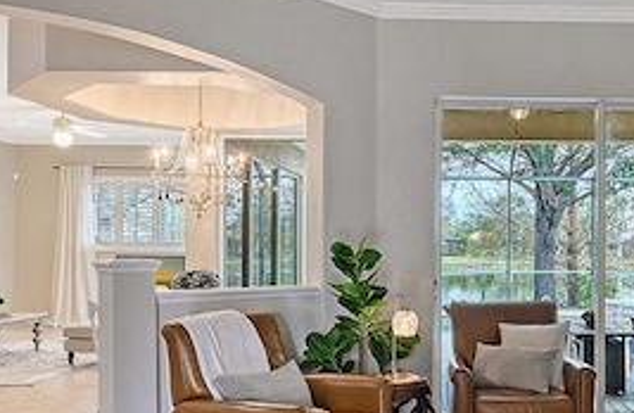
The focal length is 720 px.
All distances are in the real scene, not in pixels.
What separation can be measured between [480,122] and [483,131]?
0.07 metres

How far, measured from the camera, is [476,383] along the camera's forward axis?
13.9ft

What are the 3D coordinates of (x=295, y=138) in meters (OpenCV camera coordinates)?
(-0.16, -0.67, 7.44)

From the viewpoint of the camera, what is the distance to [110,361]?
13.3ft

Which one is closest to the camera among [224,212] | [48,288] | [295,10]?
[295,10]

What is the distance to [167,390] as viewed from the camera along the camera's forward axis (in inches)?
167

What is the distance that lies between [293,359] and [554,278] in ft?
6.66

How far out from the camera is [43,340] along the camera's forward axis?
1054 cm

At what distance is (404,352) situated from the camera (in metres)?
4.70

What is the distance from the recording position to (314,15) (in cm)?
487

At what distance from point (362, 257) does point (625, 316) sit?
2139mm

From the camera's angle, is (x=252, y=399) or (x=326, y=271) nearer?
(x=252, y=399)

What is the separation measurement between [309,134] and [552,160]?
1.78m

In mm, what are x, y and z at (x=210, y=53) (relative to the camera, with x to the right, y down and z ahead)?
(-580, -880, 4399)

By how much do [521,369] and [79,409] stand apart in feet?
12.5

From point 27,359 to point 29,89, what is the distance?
427cm

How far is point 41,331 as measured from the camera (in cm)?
1094

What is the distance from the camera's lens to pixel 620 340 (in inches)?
206

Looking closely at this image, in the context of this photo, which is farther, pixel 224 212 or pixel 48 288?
pixel 48 288

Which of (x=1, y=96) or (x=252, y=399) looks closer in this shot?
(x=252, y=399)

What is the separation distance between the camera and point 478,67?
5063mm

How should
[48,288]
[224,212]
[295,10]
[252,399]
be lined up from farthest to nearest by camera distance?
[48,288] → [224,212] → [295,10] → [252,399]

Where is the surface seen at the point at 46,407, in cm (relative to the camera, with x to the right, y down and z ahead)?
(-216, 166, 636)
